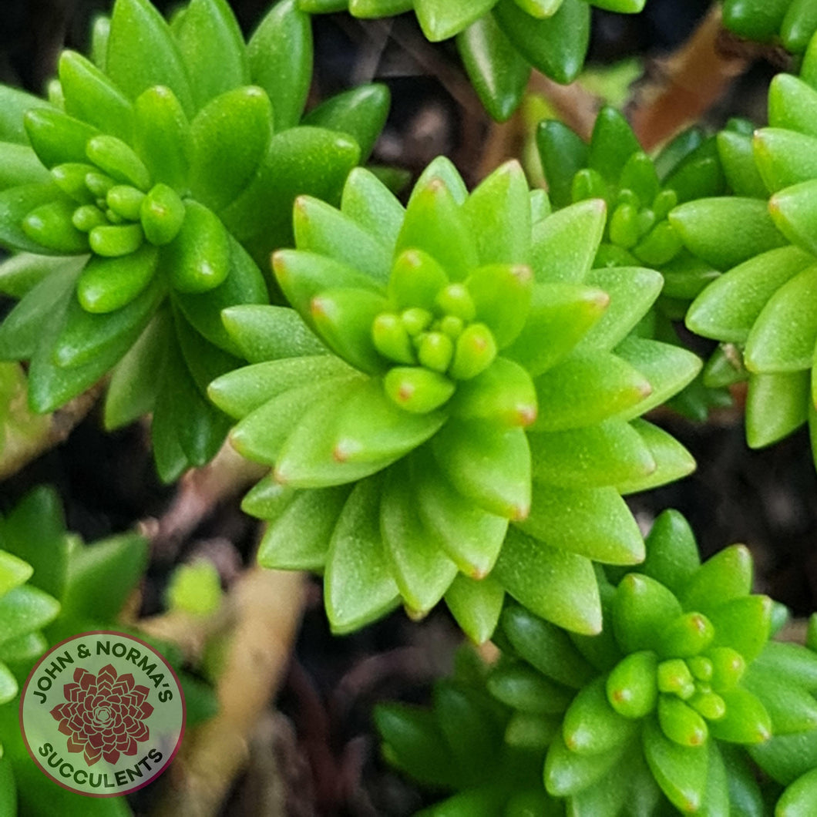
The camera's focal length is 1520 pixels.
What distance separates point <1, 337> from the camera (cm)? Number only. 10.5
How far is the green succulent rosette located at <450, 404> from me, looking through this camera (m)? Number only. 0.088
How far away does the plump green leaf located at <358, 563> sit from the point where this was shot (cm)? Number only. 9.0
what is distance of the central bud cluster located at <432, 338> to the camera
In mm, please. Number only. 85
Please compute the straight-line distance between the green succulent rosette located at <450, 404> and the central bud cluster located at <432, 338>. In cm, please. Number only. 0.4
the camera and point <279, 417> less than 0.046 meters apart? no
